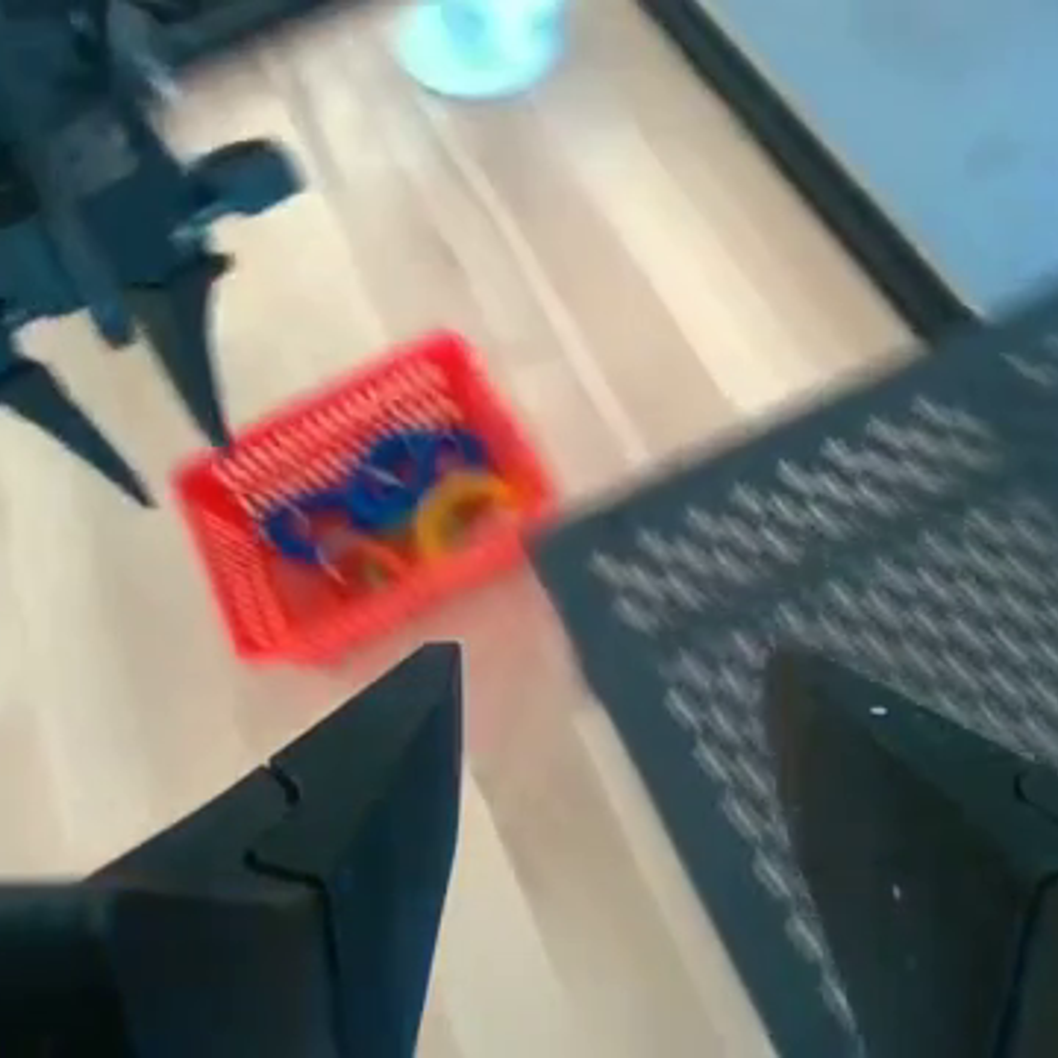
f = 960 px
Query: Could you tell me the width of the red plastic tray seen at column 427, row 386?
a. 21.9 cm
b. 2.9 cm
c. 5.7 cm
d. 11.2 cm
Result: d
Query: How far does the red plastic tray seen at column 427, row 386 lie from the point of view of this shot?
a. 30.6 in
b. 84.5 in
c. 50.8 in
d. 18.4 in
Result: d
